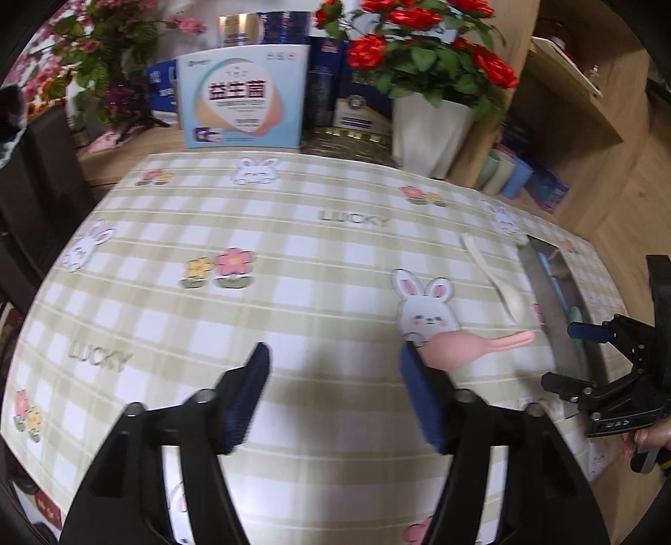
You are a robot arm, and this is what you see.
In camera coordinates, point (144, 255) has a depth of 24.4 cm.
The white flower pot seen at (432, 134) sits 39.2 cm from the camera.
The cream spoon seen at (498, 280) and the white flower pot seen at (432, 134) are 28.7 cm apart.
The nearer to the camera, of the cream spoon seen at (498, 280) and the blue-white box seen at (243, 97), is the cream spoon.
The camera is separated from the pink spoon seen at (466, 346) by 22.3 cm.
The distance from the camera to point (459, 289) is 27.8 cm.
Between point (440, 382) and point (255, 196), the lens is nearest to point (440, 382).
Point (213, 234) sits 27.8 cm from the camera.
